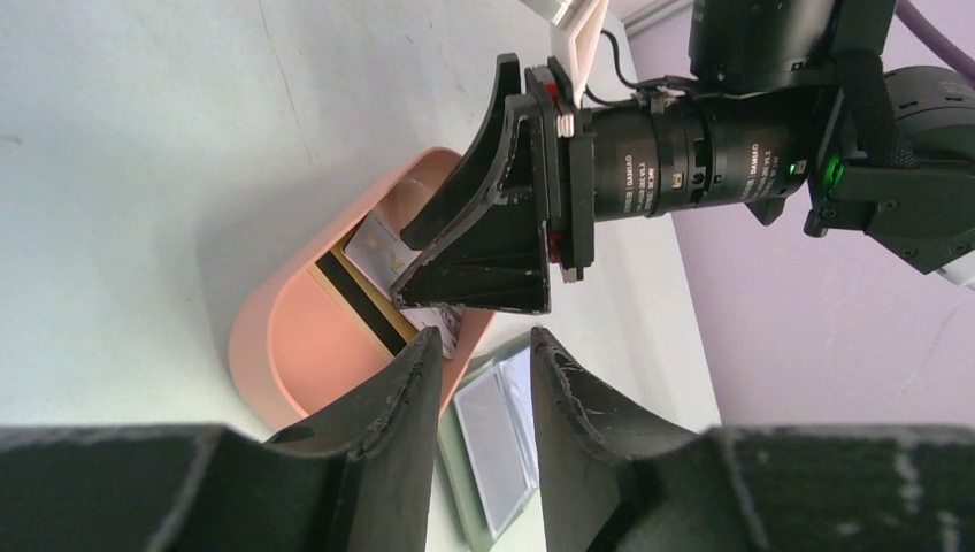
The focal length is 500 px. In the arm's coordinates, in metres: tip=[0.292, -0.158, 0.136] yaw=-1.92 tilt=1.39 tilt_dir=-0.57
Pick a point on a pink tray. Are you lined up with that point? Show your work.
Pink tray: at (306, 355)
Where the gripper would land, going straight down: (270, 388)
Gap right in the image ≈ 0.013 m
Gap up in the image ≈ 0.016 m
Image right, in the arm's axes = (cos(yaw), sin(yaw)) = (cos(-1.92), sin(-1.92)) = (-0.342, -0.940)
Image up, in the arm's axes = (-sin(yaw), cos(yaw)) = (0.940, -0.342)
Move = gap right × image right + gap up × image up = 0.013 × (-0.342, -0.940) + 0.016 × (0.940, -0.342) = (0.011, -0.018) m
Target = tip + move = (0.292, -0.158) + (0.011, -0.018) = (0.303, -0.176) m
Length of the move = √(0.011² + (-0.018)²) = 0.021 m
Lined up (within 0.02 m)? 0.021 ≥ 0.02, so no
